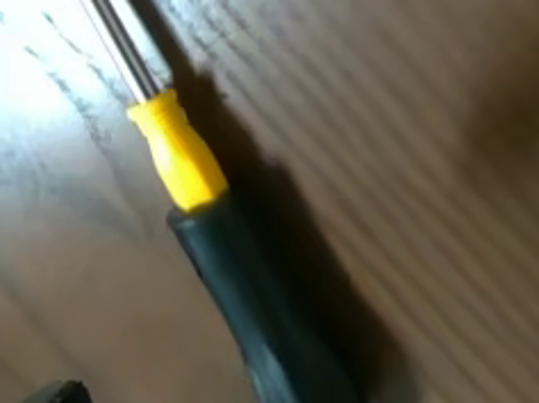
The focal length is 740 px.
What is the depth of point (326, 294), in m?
0.170
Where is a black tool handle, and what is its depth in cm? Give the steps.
Position in the image: (312, 397)
Endpoints: (243, 354), (310, 314)
Span in pixels = √((310 - 243)² + (354 - 314)²) = 78 px
Actual span ≈ 1.7 cm
Distance from the camera = focal length × actual span / span in pixels = 740 × 1.7 / 78 = 16.1 cm
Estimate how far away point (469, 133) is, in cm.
14.3
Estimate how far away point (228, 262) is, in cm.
15.6
